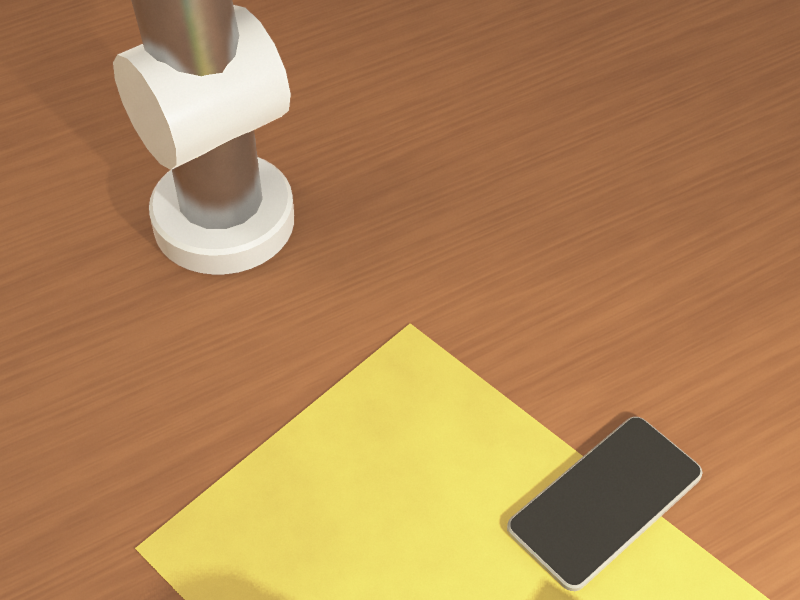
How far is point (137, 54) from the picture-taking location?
0.935 m

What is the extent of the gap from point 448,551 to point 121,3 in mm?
777

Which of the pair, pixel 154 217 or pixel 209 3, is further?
pixel 154 217

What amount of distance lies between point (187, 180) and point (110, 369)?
0.589 ft

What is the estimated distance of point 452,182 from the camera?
1158 millimetres

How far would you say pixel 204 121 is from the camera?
3.096 ft

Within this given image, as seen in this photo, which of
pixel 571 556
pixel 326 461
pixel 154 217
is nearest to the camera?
pixel 571 556

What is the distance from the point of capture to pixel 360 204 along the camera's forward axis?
44.81 inches

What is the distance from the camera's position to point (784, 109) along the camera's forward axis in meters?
1.230

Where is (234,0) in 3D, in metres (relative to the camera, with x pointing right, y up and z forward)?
(-0.192, 0.347, 1.339)

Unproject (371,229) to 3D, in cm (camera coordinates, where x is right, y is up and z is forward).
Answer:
(-2.8, 6.8, 111.8)

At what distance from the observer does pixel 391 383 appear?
3.291 ft

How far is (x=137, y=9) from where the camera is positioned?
90.6 centimetres

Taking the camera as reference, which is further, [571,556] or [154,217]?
[154,217]

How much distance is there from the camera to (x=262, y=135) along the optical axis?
3.932 feet

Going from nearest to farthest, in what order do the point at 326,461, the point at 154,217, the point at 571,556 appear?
the point at 571,556, the point at 326,461, the point at 154,217

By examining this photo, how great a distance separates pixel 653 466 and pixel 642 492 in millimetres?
27

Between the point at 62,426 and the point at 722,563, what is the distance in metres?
0.549

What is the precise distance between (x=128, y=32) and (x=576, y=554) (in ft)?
2.559

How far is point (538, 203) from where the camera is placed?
1.141 metres

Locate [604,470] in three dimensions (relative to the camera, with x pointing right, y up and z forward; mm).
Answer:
(166, -139, 941)

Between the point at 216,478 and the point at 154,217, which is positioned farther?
the point at 154,217

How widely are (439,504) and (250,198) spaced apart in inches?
13.19
